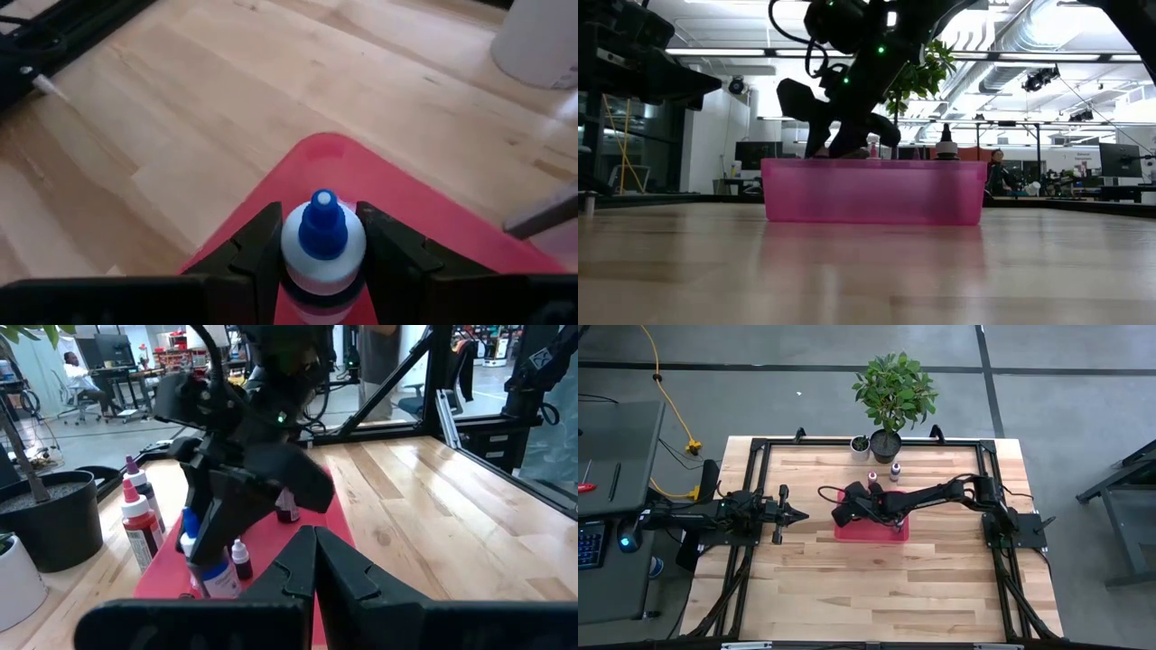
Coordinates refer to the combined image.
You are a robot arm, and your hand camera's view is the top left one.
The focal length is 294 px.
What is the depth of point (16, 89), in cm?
27.2
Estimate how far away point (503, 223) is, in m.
0.18
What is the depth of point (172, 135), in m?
0.24
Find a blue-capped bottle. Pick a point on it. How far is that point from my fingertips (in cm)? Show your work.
Where the fingertips would meet: pixel (322, 213), depth ≈ 10.9 cm
Blue-capped bottle: pixel (322, 237), depth ≈ 7.9 cm
Ahead = object depth - fingertip depth = 7.9 - 10.9 = -3.0 cm
Right of the fingertips ≈ -0.3 cm
Down from the fingertips ≈ 0.1 cm
Total distance = √(ahead² + right² + down²) = √((-3.0)² + (-0.3)² + 0.1²) = 3.0 cm
